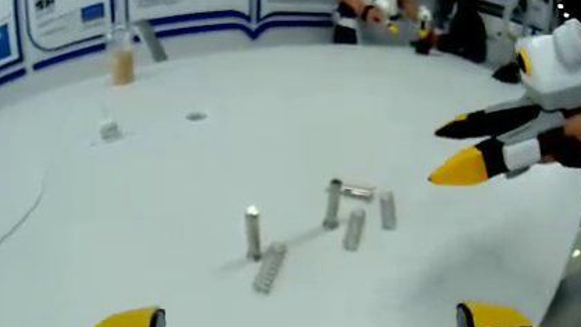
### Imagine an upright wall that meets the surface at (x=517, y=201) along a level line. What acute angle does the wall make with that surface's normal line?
approximately 0°

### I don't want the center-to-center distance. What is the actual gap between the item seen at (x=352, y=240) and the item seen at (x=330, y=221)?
approximately 1.2 cm

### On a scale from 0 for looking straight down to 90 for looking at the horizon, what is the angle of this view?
approximately 57°

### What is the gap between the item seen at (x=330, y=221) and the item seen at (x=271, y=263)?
approximately 5.0 cm

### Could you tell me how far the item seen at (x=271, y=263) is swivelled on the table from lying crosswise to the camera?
approximately 74°

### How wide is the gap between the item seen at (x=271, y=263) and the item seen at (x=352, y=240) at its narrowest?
approximately 6.0 cm

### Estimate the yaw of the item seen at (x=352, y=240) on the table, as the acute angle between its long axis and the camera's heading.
approximately 18°

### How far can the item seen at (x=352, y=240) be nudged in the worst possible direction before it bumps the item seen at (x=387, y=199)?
approximately 2.0 cm

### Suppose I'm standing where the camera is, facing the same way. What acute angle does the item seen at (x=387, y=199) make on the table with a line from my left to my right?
approximately 77°

